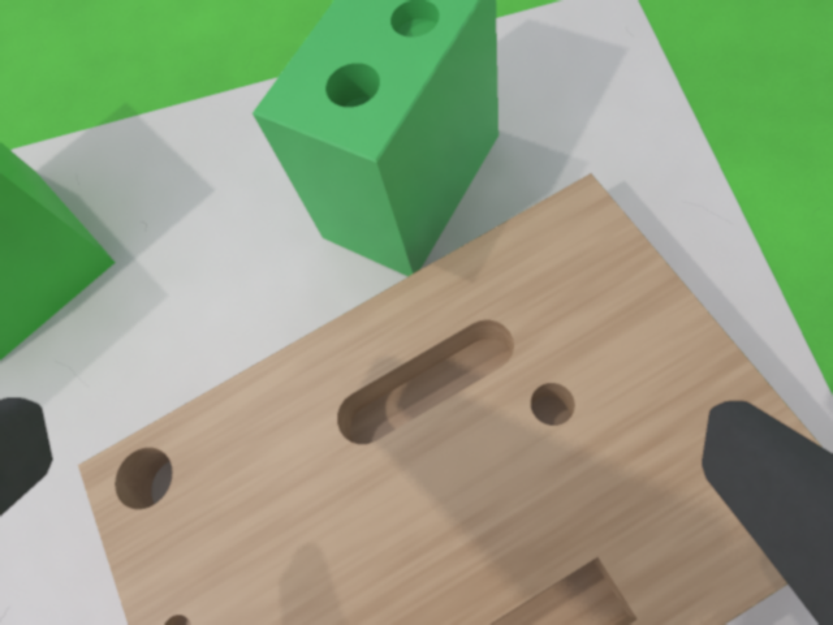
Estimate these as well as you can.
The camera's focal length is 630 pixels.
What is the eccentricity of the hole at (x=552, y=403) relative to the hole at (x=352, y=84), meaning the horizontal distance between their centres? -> 8.2cm
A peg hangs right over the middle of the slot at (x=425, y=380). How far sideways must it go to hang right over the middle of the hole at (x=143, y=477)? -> 8.0cm
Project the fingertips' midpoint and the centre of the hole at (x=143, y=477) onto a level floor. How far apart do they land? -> 7.4cm
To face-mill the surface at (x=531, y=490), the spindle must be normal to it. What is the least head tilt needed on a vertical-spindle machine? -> 0°
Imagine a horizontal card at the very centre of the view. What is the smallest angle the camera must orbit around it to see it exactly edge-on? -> 67°
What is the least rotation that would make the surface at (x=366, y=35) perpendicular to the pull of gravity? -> 0°
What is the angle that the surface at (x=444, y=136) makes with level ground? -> 90°
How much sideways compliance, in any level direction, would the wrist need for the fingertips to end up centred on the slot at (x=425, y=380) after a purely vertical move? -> 2.6cm
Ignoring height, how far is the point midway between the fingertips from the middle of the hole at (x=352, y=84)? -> 8.8cm
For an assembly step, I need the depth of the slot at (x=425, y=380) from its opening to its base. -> 1.6cm
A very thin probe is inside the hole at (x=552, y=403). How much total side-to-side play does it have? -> 1.1cm
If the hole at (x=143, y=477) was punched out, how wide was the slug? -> 1.6cm
